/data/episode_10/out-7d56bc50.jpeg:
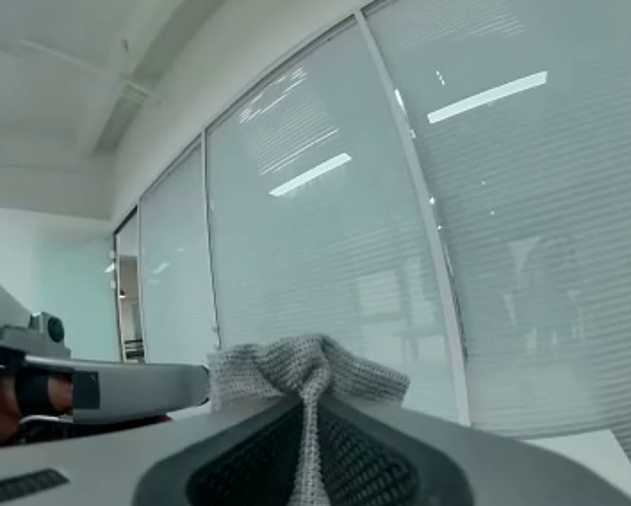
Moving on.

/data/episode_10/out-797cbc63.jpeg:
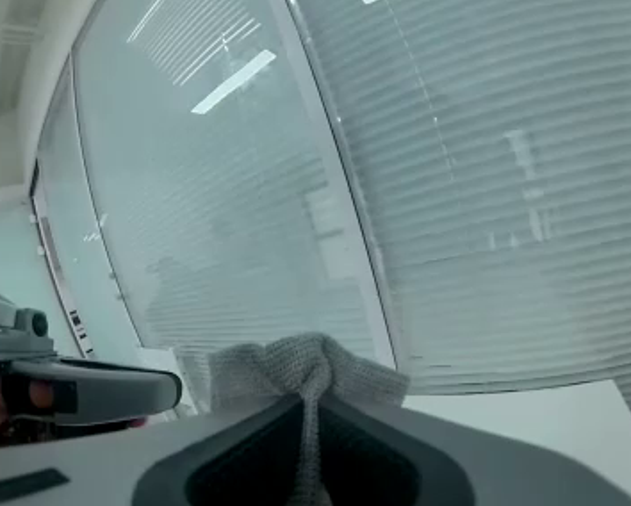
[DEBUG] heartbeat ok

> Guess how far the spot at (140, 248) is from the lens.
80.6 cm.
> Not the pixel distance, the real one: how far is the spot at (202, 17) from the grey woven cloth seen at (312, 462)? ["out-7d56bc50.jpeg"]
They're about 263.2 cm apart.
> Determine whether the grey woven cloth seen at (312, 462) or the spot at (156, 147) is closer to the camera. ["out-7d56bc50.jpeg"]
The grey woven cloth seen at (312, 462).
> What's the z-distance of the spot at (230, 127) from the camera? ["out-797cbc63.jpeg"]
Close to 52.7 cm.
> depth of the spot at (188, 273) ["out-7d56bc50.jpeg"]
Close to 141.9 cm.
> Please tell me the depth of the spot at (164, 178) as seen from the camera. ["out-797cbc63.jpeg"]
The camera is 66.5 cm from the spot at (164, 178).
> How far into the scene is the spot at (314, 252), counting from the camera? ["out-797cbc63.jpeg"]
It's about 50.9 cm away.
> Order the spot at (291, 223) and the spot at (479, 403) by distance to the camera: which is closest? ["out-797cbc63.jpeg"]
The nearer one is the spot at (479, 403).
